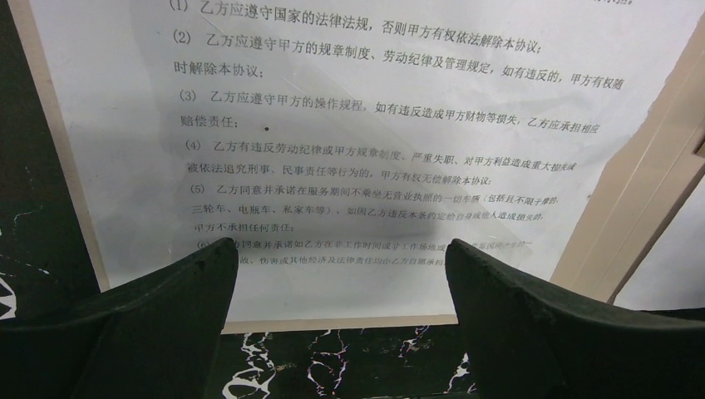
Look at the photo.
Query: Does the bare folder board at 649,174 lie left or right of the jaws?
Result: Right.
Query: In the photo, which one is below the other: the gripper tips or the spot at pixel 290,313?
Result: The spot at pixel 290,313.
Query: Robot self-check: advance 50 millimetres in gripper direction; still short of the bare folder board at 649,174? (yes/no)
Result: No.
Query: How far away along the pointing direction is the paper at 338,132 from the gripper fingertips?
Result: 0.8 inches.
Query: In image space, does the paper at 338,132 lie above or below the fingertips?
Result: Above.
